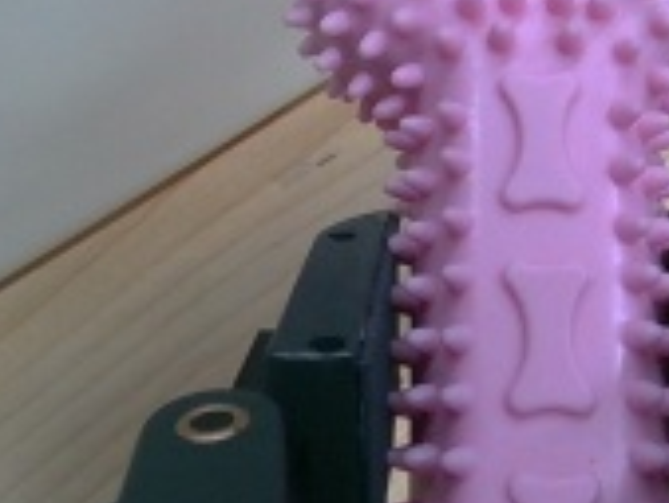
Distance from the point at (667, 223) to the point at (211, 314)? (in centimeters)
around 14.6 centimeters
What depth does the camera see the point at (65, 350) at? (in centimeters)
around 21.4 centimeters
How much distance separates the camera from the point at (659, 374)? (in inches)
around 3.3 inches
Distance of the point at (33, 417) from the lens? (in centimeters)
around 20.7 centimeters
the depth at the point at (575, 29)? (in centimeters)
around 8.9 centimeters
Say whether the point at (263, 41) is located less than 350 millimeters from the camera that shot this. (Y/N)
Y
